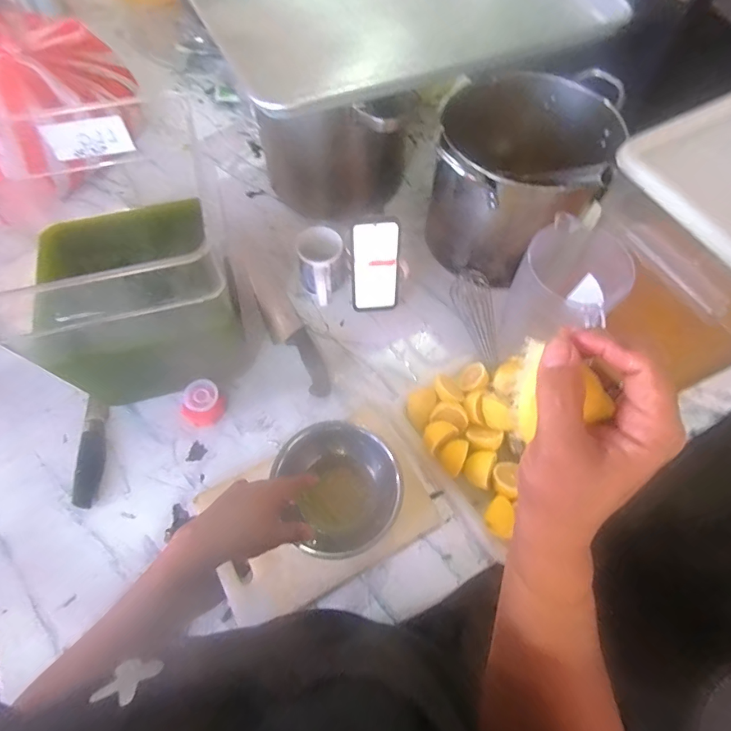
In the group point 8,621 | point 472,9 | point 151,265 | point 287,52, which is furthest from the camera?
point 472,9

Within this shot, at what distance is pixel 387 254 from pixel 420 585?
1.625 ft

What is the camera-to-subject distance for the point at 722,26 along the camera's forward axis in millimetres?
1295

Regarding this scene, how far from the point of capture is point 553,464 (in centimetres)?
21.1

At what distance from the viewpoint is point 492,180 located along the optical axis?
62.0cm

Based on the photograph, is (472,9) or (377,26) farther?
(472,9)

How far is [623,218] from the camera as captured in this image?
59.0 cm

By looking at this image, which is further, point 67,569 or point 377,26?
point 377,26

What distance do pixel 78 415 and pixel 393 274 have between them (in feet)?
1.82

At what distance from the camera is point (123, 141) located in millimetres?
578

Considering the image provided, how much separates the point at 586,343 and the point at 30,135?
94.5 cm

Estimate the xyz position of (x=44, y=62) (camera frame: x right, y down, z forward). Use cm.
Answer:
(-63.1, -59.6, 84.7)

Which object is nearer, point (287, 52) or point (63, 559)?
point (63, 559)

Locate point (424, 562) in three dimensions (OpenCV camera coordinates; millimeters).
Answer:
(82, 273, 598)

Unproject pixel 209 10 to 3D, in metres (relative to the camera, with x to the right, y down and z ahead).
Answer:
(-0.245, -0.556, 0.676)

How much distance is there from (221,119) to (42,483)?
0.87 meters

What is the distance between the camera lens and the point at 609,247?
0.61 m

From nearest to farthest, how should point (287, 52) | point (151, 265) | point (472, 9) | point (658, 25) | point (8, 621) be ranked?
point (151, 265) < point (8, 621) < point (287, 52) < point (472, 9) < point (658, 25)

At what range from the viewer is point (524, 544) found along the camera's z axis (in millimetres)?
250

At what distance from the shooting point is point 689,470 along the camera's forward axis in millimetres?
1496

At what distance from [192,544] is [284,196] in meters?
0.71

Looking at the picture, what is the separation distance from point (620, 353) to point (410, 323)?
56.7cm

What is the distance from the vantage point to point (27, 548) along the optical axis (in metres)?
0.60
